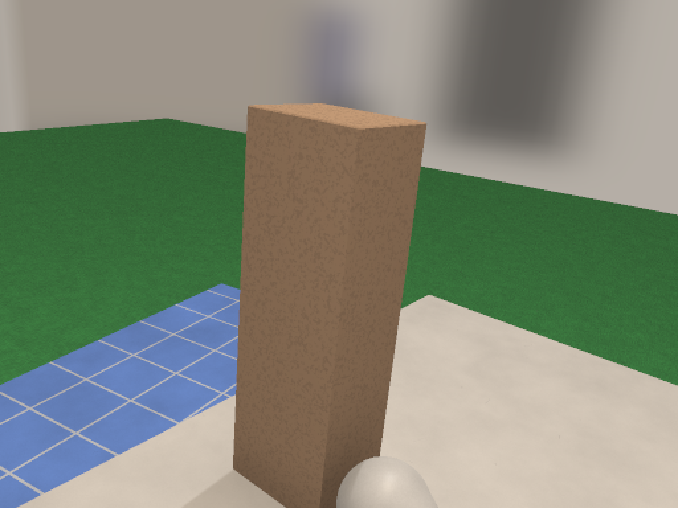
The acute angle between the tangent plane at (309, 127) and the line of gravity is 0 deg.
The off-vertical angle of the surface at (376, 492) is 55 deg.
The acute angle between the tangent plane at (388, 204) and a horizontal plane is 90 deg.
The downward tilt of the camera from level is 20 deg.
